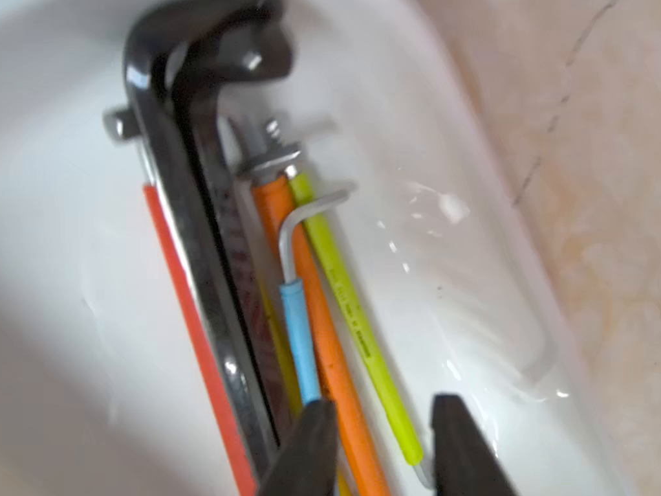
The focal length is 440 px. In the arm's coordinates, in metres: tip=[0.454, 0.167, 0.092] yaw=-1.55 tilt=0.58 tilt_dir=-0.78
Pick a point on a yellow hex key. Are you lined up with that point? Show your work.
Yellow hex key: pixel (329, 257)
Going straight down, the gripper lands at: (308, 336)
Offset right in the image ~ 0.009 m
Offset up in the image ~ 0.022 m
Image right, in the arm's axes = (cos(yaw), sin(yaw)) = (cos(-1.55), sin(-1.55)) = (0.021, -1.000)
Image up, in the arm's axes = (-sin(yaw), cos(yaw)) = (1.000, 0.021)
Move = offset right * image right + offset up * image up = 0.009 * (0.021, -1.000) + 0.022 * (1.000, 0.021) = (0.022, -0.009) m
Goal = tip + move = (0.454, 0.167) + (0.022, -0.009) = (0.476, 0.158) m
Length of the move = sqrt(0.022**2 + (-0.009)**2) = 0.024 m
Lined up (within 0.02 m)? 0.024 >= 0.02, so no
